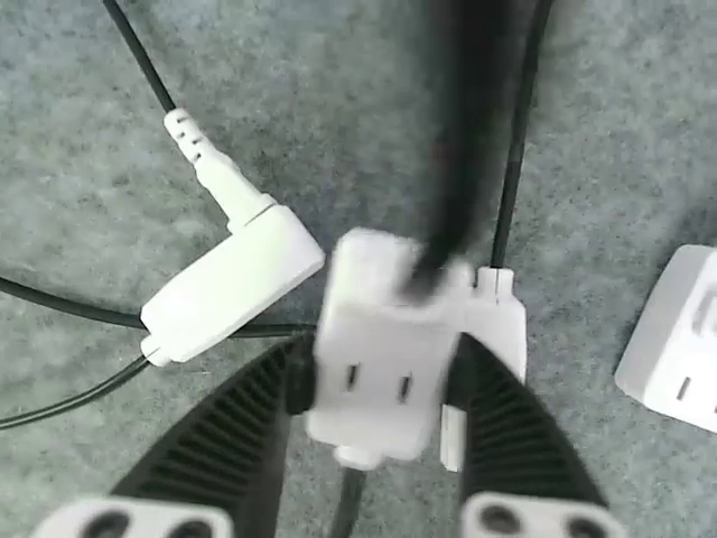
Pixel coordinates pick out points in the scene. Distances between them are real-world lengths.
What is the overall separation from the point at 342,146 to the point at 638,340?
0.107m

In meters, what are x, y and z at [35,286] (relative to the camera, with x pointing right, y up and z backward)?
(-0.105, -0.007, -0.169)

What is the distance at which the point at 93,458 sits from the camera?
6.93 inches

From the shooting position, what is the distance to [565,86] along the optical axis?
0.493 feet

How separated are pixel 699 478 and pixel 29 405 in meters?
0.222

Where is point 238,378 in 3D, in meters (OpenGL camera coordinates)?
(-0.025, -0.024, -0.108)

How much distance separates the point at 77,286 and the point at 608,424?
176mm

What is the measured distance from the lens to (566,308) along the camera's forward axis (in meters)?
0.157

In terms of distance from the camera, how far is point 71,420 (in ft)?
0.573

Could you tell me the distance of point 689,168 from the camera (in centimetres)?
15.0

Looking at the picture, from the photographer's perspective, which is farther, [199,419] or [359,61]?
[359,61]

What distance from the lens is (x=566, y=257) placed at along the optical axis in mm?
155

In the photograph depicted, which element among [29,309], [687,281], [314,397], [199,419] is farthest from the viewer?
[29,309]

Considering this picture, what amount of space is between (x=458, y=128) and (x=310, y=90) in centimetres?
4.6

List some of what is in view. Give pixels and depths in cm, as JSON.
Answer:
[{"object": "white outlet socket", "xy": [370, 304], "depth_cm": 11.6}]

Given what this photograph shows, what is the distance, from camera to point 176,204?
16.2 centimetres

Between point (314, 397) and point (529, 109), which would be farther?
point (529, 109)

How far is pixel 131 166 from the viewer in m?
0.162
